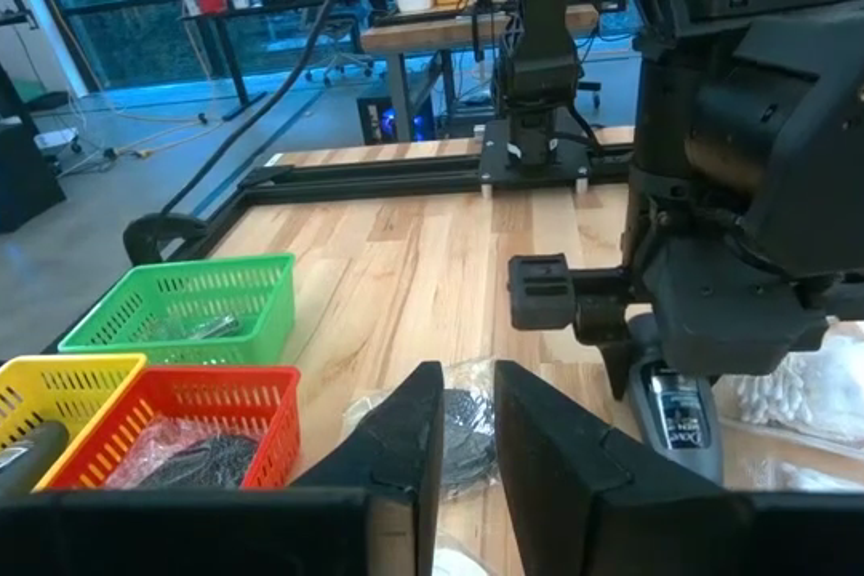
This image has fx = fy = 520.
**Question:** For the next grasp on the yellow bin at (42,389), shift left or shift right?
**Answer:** left

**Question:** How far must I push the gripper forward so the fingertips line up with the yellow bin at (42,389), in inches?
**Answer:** 8.8

